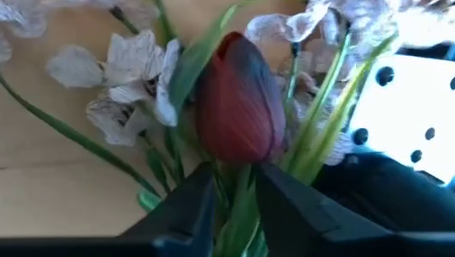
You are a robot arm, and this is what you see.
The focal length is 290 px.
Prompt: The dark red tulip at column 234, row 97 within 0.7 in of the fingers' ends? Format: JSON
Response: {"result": false}

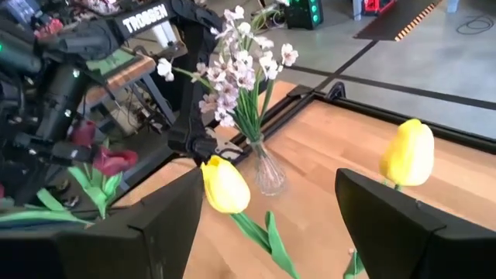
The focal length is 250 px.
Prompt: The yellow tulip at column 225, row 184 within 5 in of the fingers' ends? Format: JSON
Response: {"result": true}

